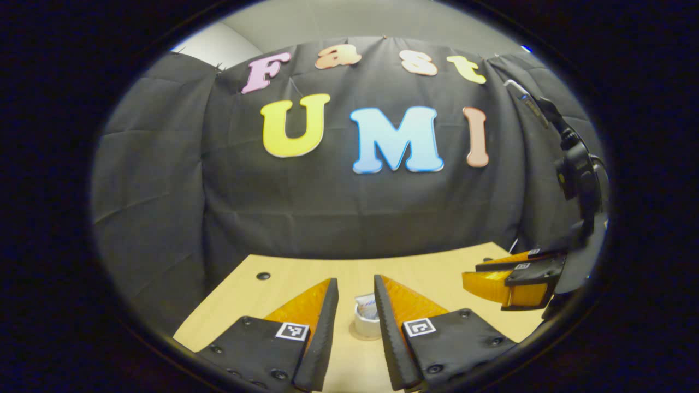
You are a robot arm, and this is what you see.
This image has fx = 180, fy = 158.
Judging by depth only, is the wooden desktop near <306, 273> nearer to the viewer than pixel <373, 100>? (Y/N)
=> Y
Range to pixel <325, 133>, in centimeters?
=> Measured from the camera, pixel <325, 133> is 73 centimeters away.
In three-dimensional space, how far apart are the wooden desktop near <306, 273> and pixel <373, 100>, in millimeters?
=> The segment joining the wooden desktop near <306, 273> and pixel <373, 100> has a length of 898 millimeters.
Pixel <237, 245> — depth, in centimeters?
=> The range from the camera to pixel <237, 245> is 78 centimeters.
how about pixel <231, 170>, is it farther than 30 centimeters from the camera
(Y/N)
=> Y
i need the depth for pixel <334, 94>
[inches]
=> The z-distance from the camera to pixel <334, 94> is 28 inches.
